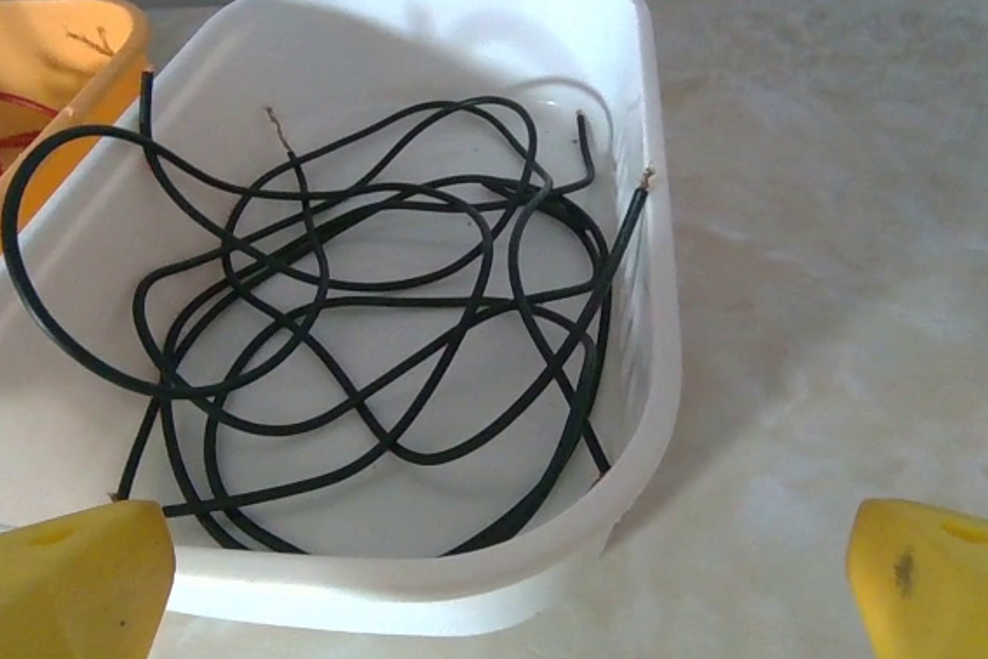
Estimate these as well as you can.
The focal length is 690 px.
Do I correct left or right to get aligned with the orange bin @ (21,35)?
A: left B: right
A
Which one, up or down in the camera frame, makes the tool point straight at the orange bin @ (21,35)?
A: up B: down
A
Where along the depth axis is the orange bin @ (21,35), counting from the camera?
A: 15.4cm B: 28.4cm C: 52.4cm
B
